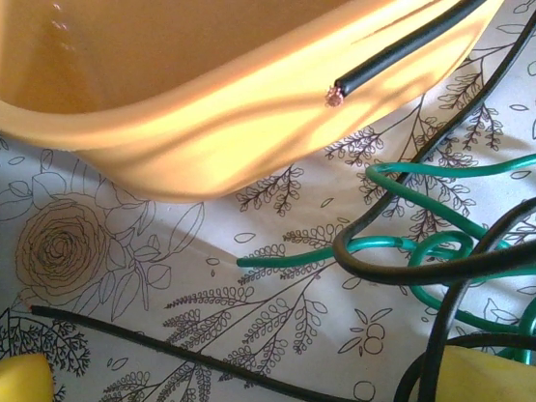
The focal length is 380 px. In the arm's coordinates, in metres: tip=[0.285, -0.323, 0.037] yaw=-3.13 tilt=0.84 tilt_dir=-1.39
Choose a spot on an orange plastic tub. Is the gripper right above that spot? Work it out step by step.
Orange plastic tub: at (186, 99)
Where the gripper would land: (249, 371)
Offset right in the image: about 0.001 m
Offset up in the image: about 0.044 m
Image right, in the arm's axes = (cos(yaw), sin(yaw)) = (cos(-3.13), sin(-3.13)) = (-1.000, -0.012)
Image up, in the arm's axes = (-sin(yaw), cos(yaw)) = (0.012, -1.000)
Move = offset right * image right + offset up * image up = 0.001 * (-1.000, -0.012) + 0.044 * (0.012, -1.000) = (0.000, -0.044) m
Target = tip + move = (0.285, -0.323) + (0.000, -0.044) = (0.285, -0.367) m
Length of the move = sqrt(0.000^2 + (-0.044)^2) = 0.044 m
Lined up (within 0.02 m)? 0.044 >= 0.02, so no
